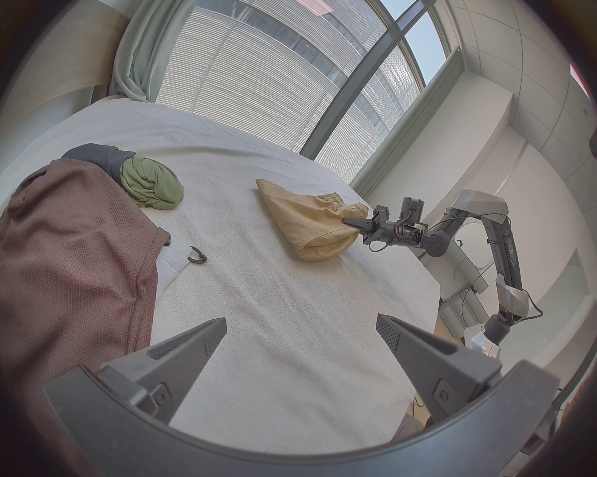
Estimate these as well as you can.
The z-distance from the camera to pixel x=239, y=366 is 14 centimeters.
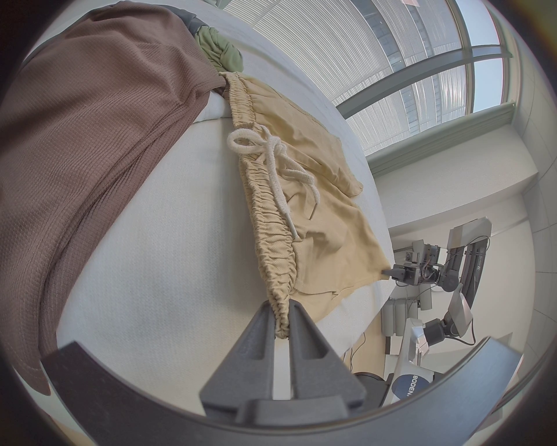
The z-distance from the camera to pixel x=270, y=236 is 10 centimeters.
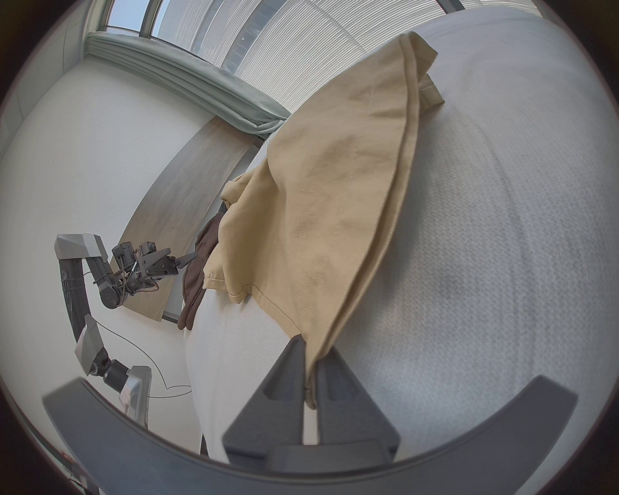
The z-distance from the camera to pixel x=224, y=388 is 14 centimeters.
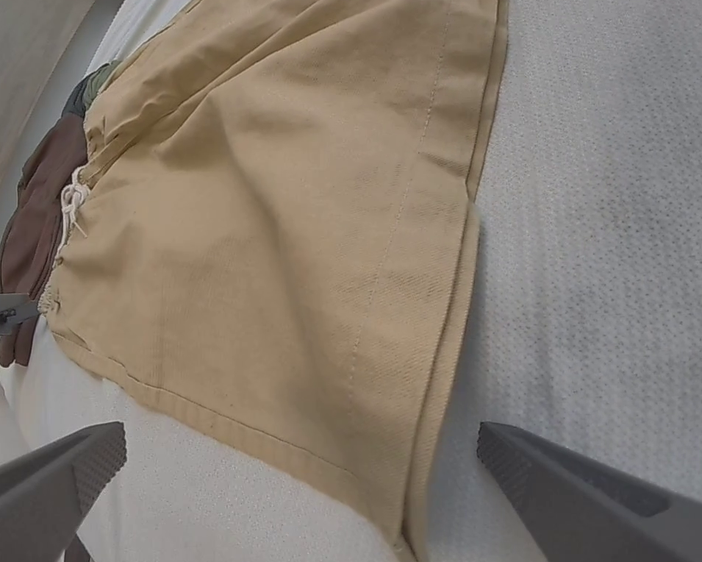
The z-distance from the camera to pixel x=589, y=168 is 10 centimeters.
